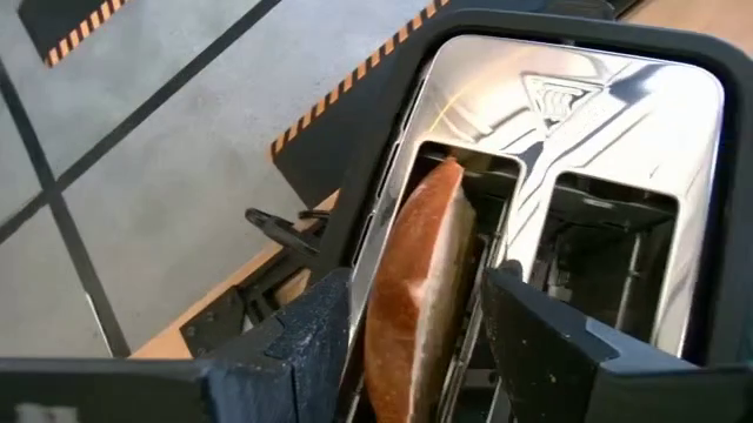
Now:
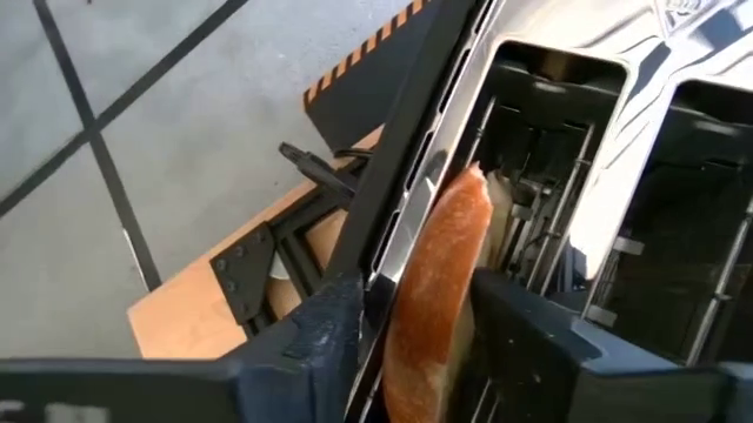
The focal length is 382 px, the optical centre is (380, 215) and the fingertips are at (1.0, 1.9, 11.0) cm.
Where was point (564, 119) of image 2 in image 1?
[486, 192]
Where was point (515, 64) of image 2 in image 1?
[436, 154]
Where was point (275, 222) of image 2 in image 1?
[244, 285]
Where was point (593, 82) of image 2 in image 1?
[498, 170]
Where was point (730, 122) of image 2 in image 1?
[605, 199]
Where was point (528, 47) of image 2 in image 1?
[443, 145]
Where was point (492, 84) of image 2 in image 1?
[421, 164]
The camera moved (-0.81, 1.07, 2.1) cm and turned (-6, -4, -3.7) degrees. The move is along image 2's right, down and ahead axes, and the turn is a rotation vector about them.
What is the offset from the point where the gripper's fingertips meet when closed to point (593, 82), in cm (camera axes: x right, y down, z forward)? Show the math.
Match in image 1: (498, 170)
Lens distortion: small
With the camera's turn undone = (498, 170) rotated by (6, 4, 3.7) degrees = (534, 136)
Parallax in x = 534 - 593 = -59 px
Pixels from centre = 534 - 380 = 154 px
Depth = (focal length * move right - pixels from centre * move ahead) / parallax = (382 * (-0.81) - 154 * 2.1) / (-59) = (-309.42 - 323.4) / (-59) = -632.82 / (-59) = 10.7 cm
Right of the camera: about 6.1 cm
Down from the camera: about -3.8 cm
Offset = (right, down, depth) - fingertips = (6.1, -3.8, 10.7) - (1.0, 1.9, 11.0) = (5.1, -5.7, -0.3) cm
Would closing now pinch that exact spot? no
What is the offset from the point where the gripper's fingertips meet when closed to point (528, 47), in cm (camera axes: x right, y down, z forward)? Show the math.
Match in image 1: (443, 145)
Lens distortion: small
With the camera's turn undone = (443, 145) rotated by (6, 4, 3.7) degrees = (479, 107)
Parallax in y = 107 - 47 = 60 px
Pixels from centre = 107 - 215 = -108 px
Depth = (focal length * move down - pixels from centre * move ahead) / parallax = (382 * 1.07 - (-108) * 2.1) / 60 = (408.74 - (-226.8)) / 60 = 635.54 / 60 = 10.6 cm
Right of the camera = (x - centre x) * depth / focal length = (528 - 380) * 10.6 / 382 = 4.1 cm
Down from the camera = (y - centre y) * depth / focal length = (47 - 215) * 10.6 / 382 = -4.7 cm
Offset = (right, down, depth) - fingertips = (4.1, -4.7, 10.6) - (1.0, 1.9, 11.0) = (3.1, -6.6, -0.4) cm
Would closing now pinch that exact spot? no
